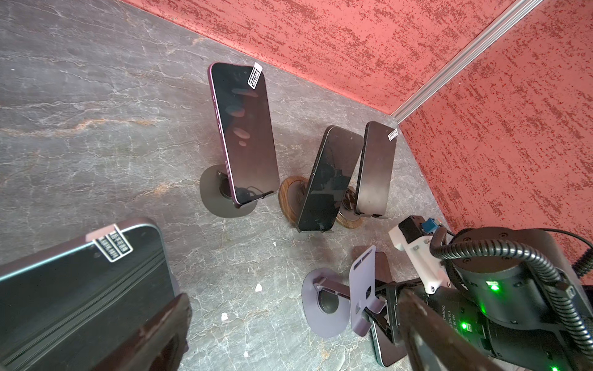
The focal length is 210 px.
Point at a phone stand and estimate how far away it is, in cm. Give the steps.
Position in the image: (215, 186)
Edges: (202, 172), (242, 216)
Size in pixels = √((242 − 202)² + (216 − 172)²) = 59 px
True size ≈ 8.1 cm
Distance = focal length × true size ÷ size in pixels = 210 × 8.1 ÷ 59 = 28.8 cm
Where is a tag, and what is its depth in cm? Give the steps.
Position in the image: (256, 71)
Edges: (250, 87), (259, 64)
Size in pixels = √((259 − 250)² + (87 − 64)²) = 25 px
True size ≈ 2.9 cm
Distance = focal length × true size ÷ size in pixels = 210 × 2.9 ÷ 25 = 24.4 cm
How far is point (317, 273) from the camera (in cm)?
31.7
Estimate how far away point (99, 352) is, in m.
0.127
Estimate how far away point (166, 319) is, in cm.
7.8
